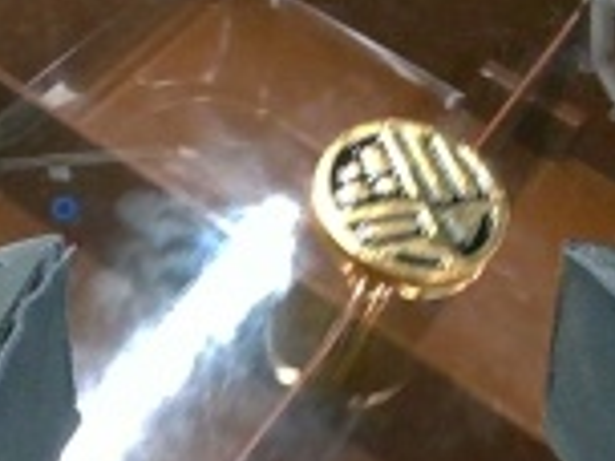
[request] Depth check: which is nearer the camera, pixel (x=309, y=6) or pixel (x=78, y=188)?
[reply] Pixel (x=78, y=188).
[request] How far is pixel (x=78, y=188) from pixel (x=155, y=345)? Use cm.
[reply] About 4.7 centimetres.
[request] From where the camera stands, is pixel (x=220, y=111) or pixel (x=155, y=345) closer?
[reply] Pixel (x=155, y=345).
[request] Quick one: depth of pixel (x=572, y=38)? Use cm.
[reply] About 25.0 centimetres.
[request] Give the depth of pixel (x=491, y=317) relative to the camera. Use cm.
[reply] About 23.7 centimetres.
